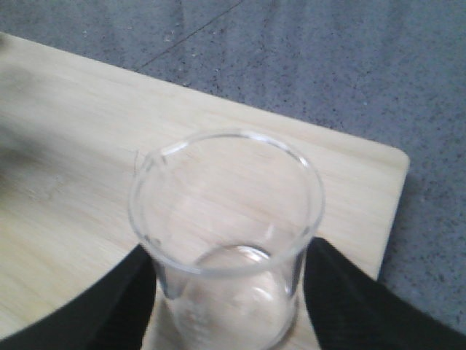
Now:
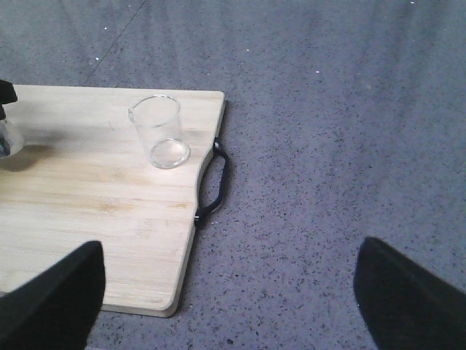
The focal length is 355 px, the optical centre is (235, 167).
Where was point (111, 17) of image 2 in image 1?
out of view
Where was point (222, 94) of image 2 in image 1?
[404, 158]
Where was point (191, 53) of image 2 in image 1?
[336, 60]
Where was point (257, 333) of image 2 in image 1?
out of view
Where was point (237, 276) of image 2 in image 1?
out of view
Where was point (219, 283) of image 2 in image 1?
out of view
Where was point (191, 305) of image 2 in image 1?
out of view
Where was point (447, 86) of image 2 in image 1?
out of view
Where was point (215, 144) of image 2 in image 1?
hidden
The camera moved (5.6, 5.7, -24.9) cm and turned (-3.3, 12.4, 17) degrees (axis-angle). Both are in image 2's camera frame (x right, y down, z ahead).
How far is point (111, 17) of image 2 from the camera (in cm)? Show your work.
Same point in image 1: out of view, so can't triangulate
Depth: about 65.4 cm
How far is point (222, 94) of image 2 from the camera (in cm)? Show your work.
Same point in image 1: (404, 158)
Lens distortion: small
Corrected for the turn = (404, 158) rotated by (3.3, -12.4, -17) degrees = (307, 104)
Shift in x = 307 - 222 = 85 px
Pixels from centre = 307 - 235 = 72 px
Depth = (focal length * move right - pixels from centre * move ahead) / shift = (355 * 5.6 - 72 * (-24.9)) / 85 = (1988 - (-1792.8)) / 85 = 3780.8 / 85 = 44.5 cm
